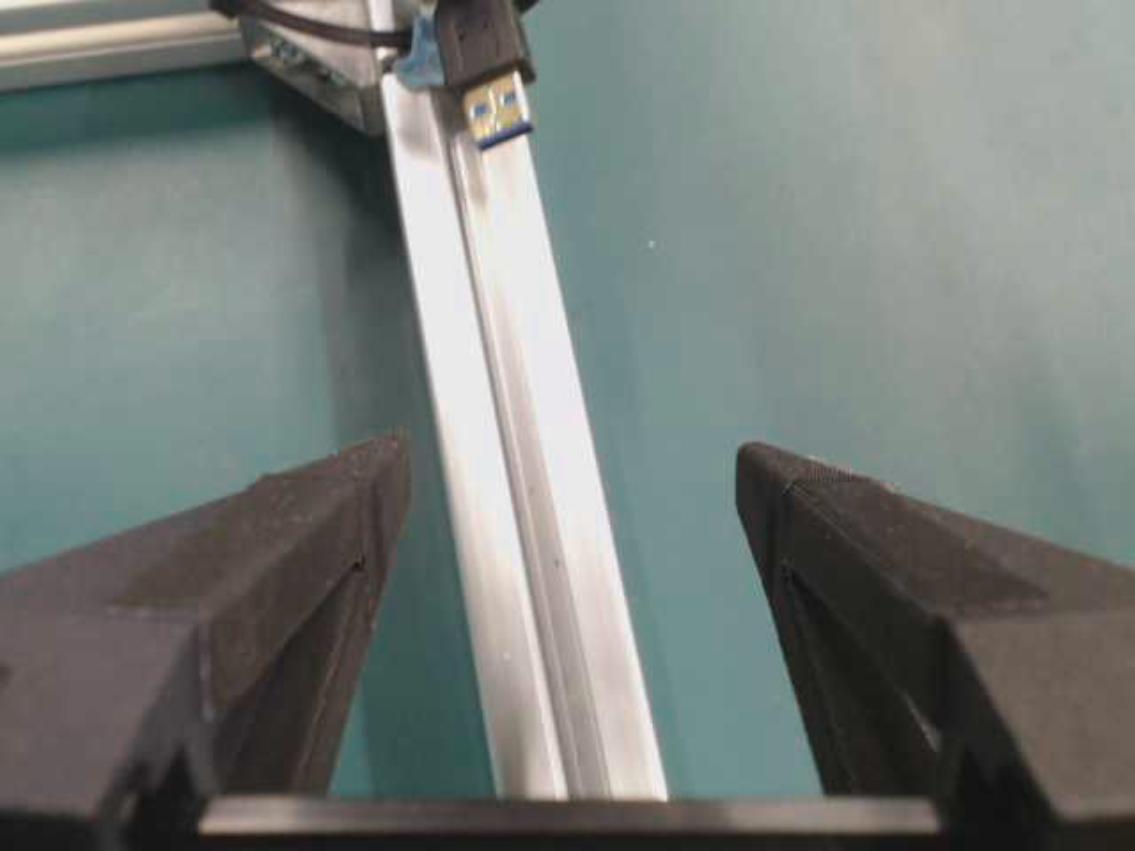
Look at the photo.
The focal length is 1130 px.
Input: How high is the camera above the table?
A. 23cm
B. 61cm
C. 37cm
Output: A. 23cm
